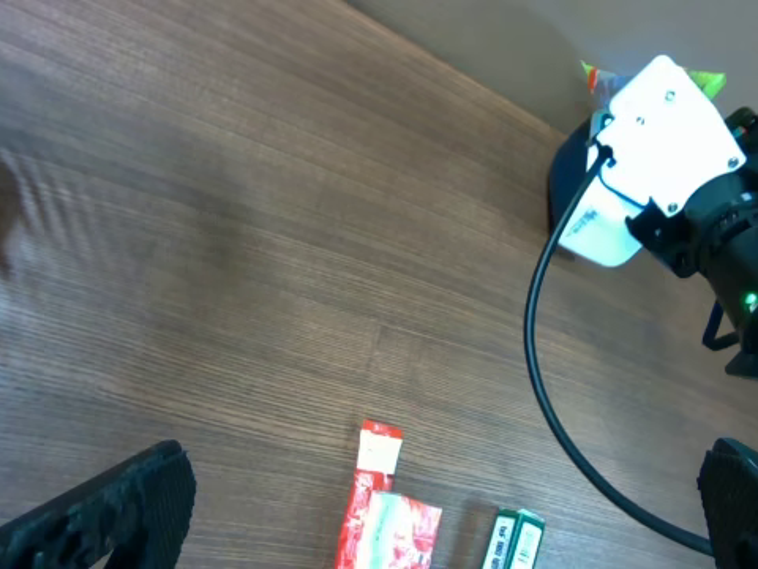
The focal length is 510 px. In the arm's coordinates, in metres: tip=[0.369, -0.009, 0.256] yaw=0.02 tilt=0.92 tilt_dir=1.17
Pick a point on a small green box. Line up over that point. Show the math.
Small green box: pixel (517, 531)
Going straight down, the gripper lands at: (239, 469)
Offset right in the image ≈ 0.190 m
Offset up in the image ≈ -0.039 m
Image right, in the arm's axes = (cos(yaw), sin(yaw)) = (cos(0.02), sin(0.02)) = (1.000, 0.020)
Image up, in the arm's axes = (-sin(yaw), cos(yaw)) = (-0.020, 1.000)
Move = offset right × image right + offset up × image up = 0.190 × (1.000, 0.020) + (-0.039) × (-0.020, 1.000) = (0.191, -0.035) m
New position = tip + move = (0.369, -0.009) + (0.191, -0.035) = (0.560, -0.044) m
Length of the move = √(0.191² + (-0.035)²) = 0.194 m
Already lined up (within 0.02 m)? 0.194 ≥ 0.02, so no
